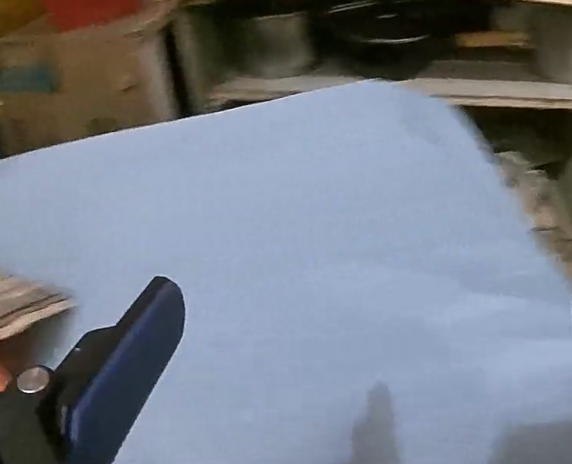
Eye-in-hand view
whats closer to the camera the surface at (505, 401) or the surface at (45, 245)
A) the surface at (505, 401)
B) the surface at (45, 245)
A
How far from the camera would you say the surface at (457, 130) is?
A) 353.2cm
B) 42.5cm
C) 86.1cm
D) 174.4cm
B
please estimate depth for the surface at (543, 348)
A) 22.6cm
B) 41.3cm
A
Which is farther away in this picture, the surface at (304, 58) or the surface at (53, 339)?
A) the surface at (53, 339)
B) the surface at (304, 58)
B
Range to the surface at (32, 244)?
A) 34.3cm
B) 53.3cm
A
